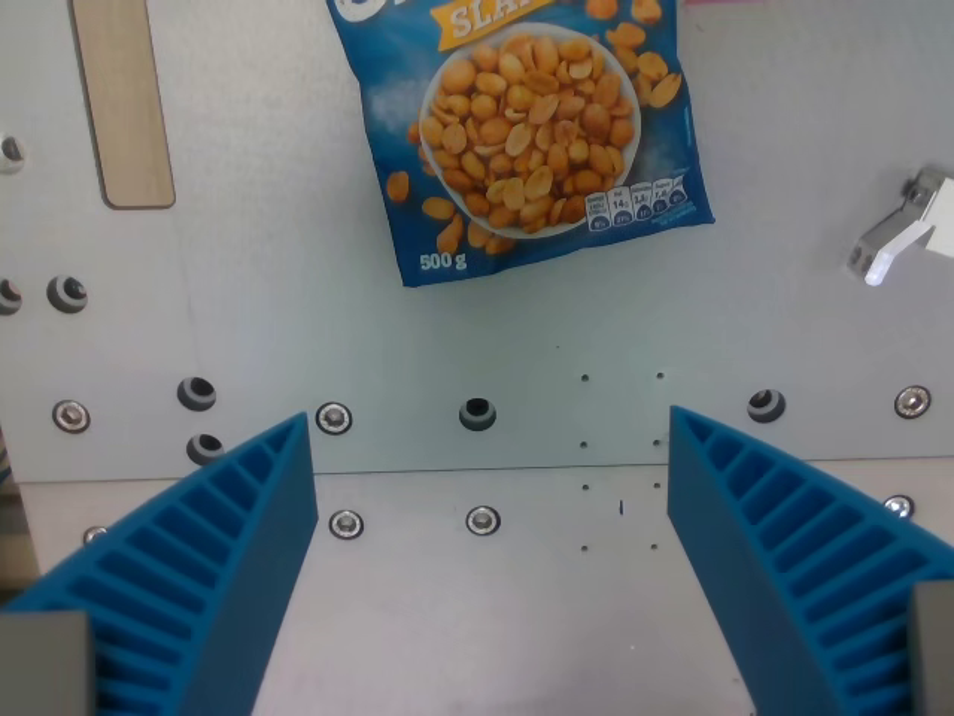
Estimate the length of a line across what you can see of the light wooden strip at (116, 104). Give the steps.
Physical size: about 3.1 cm
Opposite edges: (89, 108), (160, 98)
Size in pixels = sqrt((160 - 89)^2 + (108 - 98)^2) = 72 px
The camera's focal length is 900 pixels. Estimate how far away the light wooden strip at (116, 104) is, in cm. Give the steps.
Distance from the camera = focal length * physical size / size in pixels = 900 * 3.1 / 72 = 38.8 cm
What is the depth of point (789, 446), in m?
0.448
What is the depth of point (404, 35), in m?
0.344
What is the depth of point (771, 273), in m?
0.412
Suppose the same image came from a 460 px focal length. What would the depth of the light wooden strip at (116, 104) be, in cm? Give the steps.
Distance from the camera = focal length * physical size / size in pixels = 460 * 3.1 / 72 = 19.8 cm
